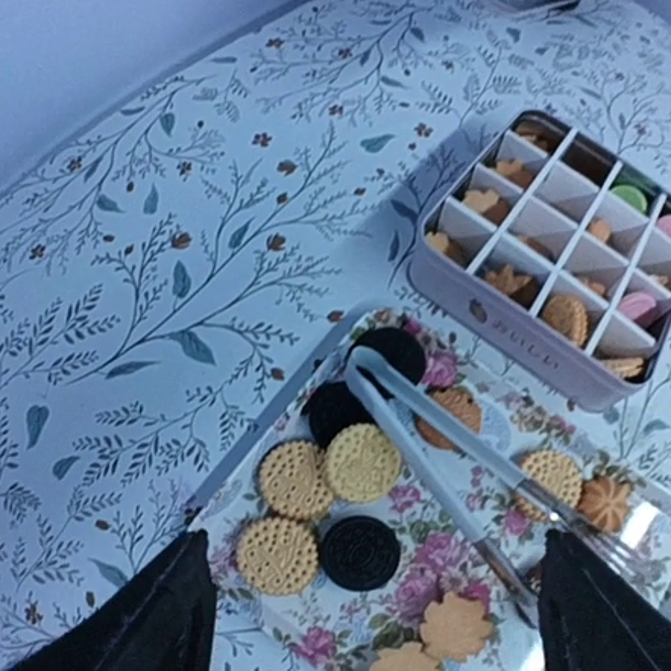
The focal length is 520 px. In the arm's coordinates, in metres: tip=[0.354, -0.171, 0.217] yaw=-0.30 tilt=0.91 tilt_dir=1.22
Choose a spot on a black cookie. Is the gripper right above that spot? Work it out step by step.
Black cookie: pixel (360, 548)
Where the gripper would land: (353, 546)
Error right in the image: about 0.004 m
Error up in the image: about -0.001 m
Image right, in the arm's axes = (cos(yaw), sin(yaw)) = (cos(-0.30), sin(-0.30)) = (0.955, -0.296)
Image up, in the arm's axes = (-sin(yaw), cos(yaw)) = (0.296, 0.955)
Move = error right * image right + error up * image up = 0.004 * (0.955, -0.296) + (-0.001) * (0.296, 0.955) = (0.004, -0.002) m
New position = tip + move = (0.354, -0.171) + (0.004, -0.002) = (0.358, -0.173) m
Length of the move = sqrt(0.004^2 + (-0.002)^2) = 0.004 m
Lined up (within 0.02 m)? 0.004 < 0.02, so yes
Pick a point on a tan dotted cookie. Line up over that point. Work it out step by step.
Tan dotted cookie: pixel (277, 553)
Where the gripper would land: (353, 546)
Error right in the image: about -0.044 m
Error up in the image: about -0.005 m
Image right, in the arm's axes = (cos(yaw), sin(yaw)) = (cos(-0.30), sin(-0.30)) = (0.955, -0.296)
Image up, in the arm's axes = (-sin(yaw), cos(yaw)) = (0.296, 0.955)
Move = error right * image right + error up * image up = -0.044 * (0.955, -0.296) + (-0.005) * (0.296, 0.955) = (-0.043, 0.008) m
New position = tip + move = (0.354, -0.171) + (-0.043, 0.008) = (0.311, -0.163) m
Length of the move = sqrt((-0.043)^2 + 0.008^2) = 0.044 m
Lined up before moving (within 0.02 m)? 0.044 >= 0.02, so no
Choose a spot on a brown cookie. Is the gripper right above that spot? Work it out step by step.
Brown cookie: pixel (456, 401)
Where the gripper would land: (353, 546)
Error right in the image: about 0.065 m
Error up in the image: about 0.091 m
Image right, in the arm's axes = (cos(yaw), sin(yaw)) = (cos(-0.30), sin(-0.30)) = (0.955, -0.296)
Image up, in the arm's axes = (-sin(yaw), cos(yaw)) = (0.296, 0.955)
Move = error right * image right + error up * image up = 0.065 * (0.955, -0.296) + 0.091 * (0.296, 0.955) = (0.089, 0.068) m
New position = tip + move = (0.354, -0.171) + (0.089, 0.068) = (0.443, -0.103) m
Length of the move = sqrt(0.089^2 + 0.068^2) = 0.112 m
Lined up (within 0.02 m)? 0.112 >= 0.02, so no
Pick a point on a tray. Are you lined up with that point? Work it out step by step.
Tray: pixel (330, 626)
Where the gripper would land: (353, 546)
Error right in the image: about -0.013 m
Error up in the image: about -0.050 m
Image right, in the arm's axes = (cos(yaw), sin(yaw)) = (cos(-0.30), sin(-0.30)) = (0.955, -0.296)
Image up, in the arm's axes = (-sin(yaw), cos(yaw)) = (0.296, 0.955)
Move = error right * image right + error up * image up = -0.013 * (0.955, -0.296) + (-0.050) * (0.296, 0.955) = (-0.027, -0.044) m
New position = tip + move = (0.354, -0.171) + (-0.027, -0.044) = (0.327, -0.215) m
Length of the move = sqrt((-0.027)^2 + (-0.044)^2) = 0.052 m
Lined up (within 0.02 m)? 0.052 >= 0.02, so no
